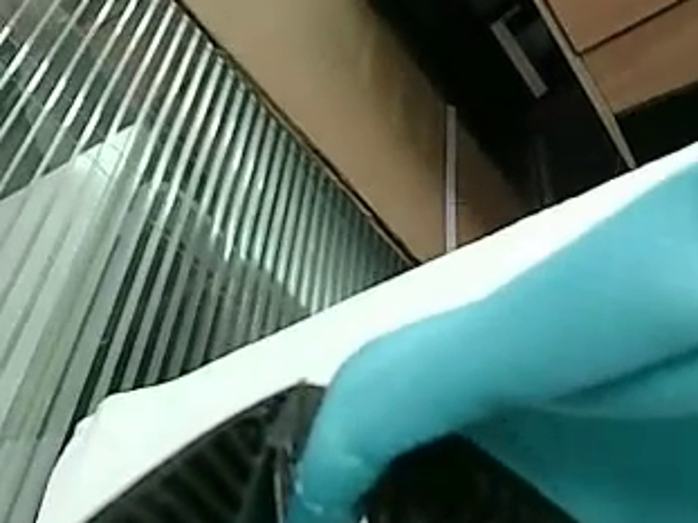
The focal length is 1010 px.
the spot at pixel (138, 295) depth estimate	1135 millimeters
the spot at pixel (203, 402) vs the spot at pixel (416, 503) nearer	the spot at pixel (416, 503)
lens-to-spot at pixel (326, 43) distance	1598 millimeters
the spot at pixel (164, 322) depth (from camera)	1157 millimeters
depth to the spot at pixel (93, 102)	1193 millimeters
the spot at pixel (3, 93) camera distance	1081 millimeters
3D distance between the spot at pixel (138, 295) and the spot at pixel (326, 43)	631 millimeters
